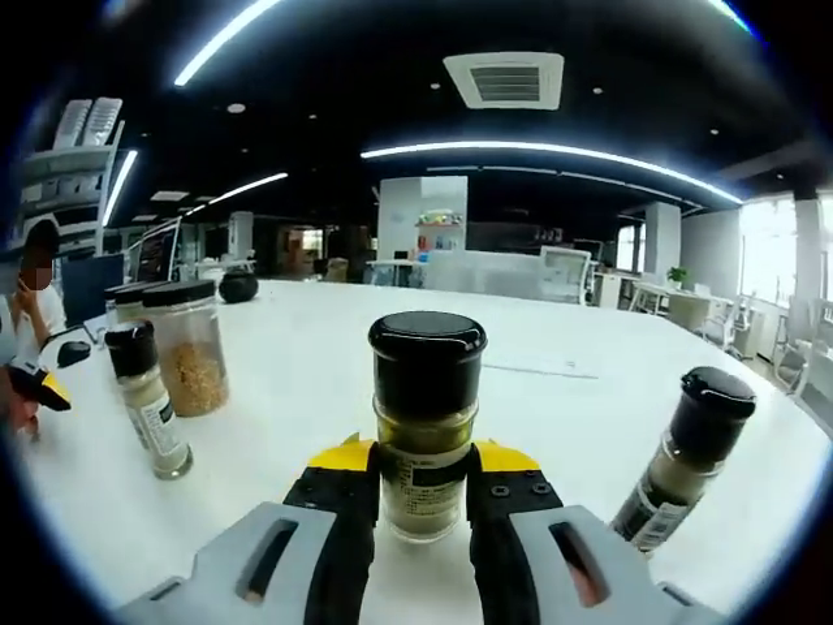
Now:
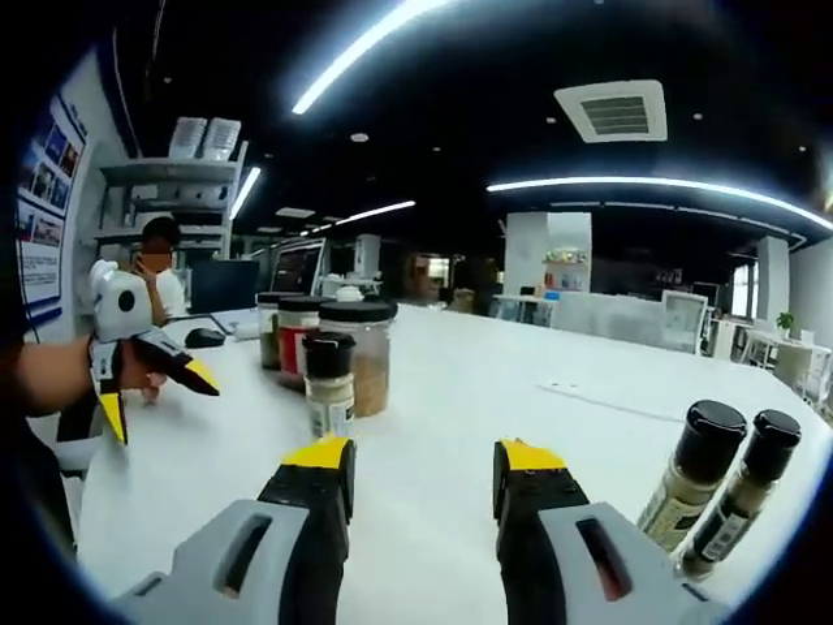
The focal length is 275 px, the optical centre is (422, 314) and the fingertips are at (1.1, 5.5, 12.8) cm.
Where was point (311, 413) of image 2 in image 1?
[133, 421]
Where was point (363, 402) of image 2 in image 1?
[198, 398]
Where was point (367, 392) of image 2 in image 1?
[201, 385]
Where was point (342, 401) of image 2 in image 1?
[153, 401]
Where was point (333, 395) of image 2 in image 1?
[143, 395]
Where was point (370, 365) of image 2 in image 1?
[200, 353]
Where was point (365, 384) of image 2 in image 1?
[197, 377]
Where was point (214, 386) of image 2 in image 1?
[67, 399]
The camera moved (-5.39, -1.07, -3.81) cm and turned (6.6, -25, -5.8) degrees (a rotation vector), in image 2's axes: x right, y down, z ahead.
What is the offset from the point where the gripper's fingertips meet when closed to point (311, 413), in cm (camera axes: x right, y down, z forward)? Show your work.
In image 1: (133, 421)
Lens distortion: too large to triangulate
Depth ≈ 18.9 cm
Right of the camera ≈ -8.5 cm
Down from the camera ≈ 7.6 cm
Offset = (right, down, depth) - fingertips = (-8.5, 7.6, 18.9) - (1.1, 5.5, 12.8) = (-9.6, 2.1, 6.1) cm
Between the fingers? no
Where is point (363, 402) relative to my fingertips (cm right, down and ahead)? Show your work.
In image 1: (198, 398)
Lens distortion: too large to triangulate
Depth ≈ 29.1 cm
Right of the camera ≈ -6.6 cm
Down from the camera ≈ 9.9 cm
Offset = (right, down, depth) - fingertips = (-6.6, 9.9, 29.1) - (1.1, 5.5, 12.8) = (-7.7, 4.4, 16.3) cm
Between the fingers? no
